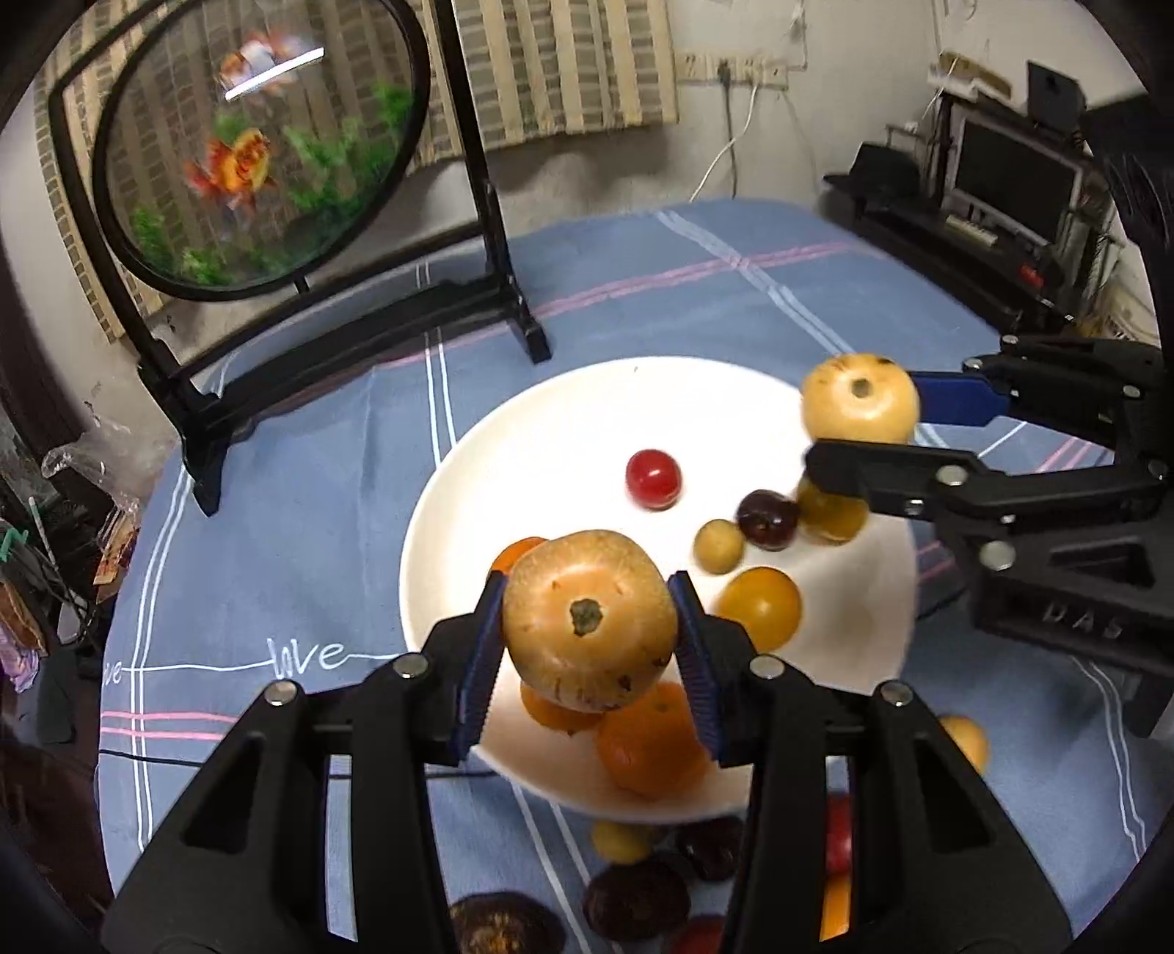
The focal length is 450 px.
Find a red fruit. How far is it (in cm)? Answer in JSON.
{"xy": [652, 478], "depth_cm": 22.7}
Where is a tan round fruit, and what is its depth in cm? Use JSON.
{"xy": [588, 621], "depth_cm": 9.6}
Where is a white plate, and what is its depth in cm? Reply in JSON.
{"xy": [513, 470], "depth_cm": 26.3}
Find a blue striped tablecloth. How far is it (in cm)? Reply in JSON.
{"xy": [308, 470], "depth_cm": 30.8}
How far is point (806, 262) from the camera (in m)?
0.396
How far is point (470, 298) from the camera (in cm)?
37.5
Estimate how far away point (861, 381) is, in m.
0.111
